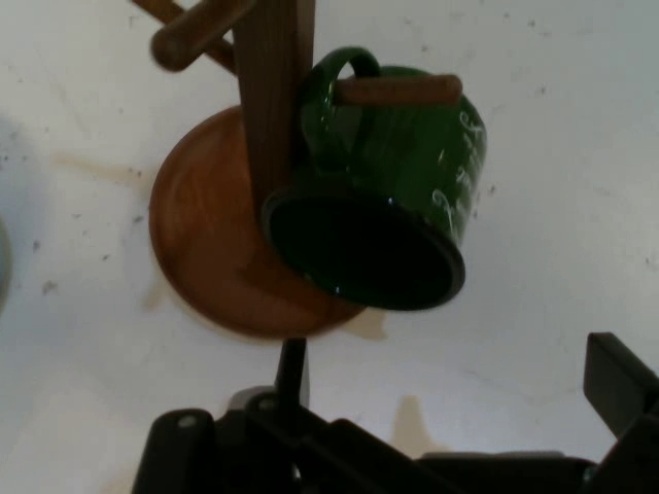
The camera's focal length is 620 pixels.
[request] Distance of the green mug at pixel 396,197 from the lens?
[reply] about 22.9 centimetres
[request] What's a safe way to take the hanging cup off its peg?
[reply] Hold the cup securely and slide it along the peg until its handle clears the end, keeping the stand steady.
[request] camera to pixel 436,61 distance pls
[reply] about 42.5 centimetres
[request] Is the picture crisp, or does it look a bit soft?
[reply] A bit soft and grainy.
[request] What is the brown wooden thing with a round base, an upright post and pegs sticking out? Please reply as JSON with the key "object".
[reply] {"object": "mug tree"}
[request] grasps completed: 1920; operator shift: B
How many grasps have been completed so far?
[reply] So far, 1920 grasps have been completed.
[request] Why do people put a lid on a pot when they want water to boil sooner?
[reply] A lid traps heat and steam, so the water warms up faster.
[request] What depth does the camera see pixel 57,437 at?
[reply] about 32.4 centimetres
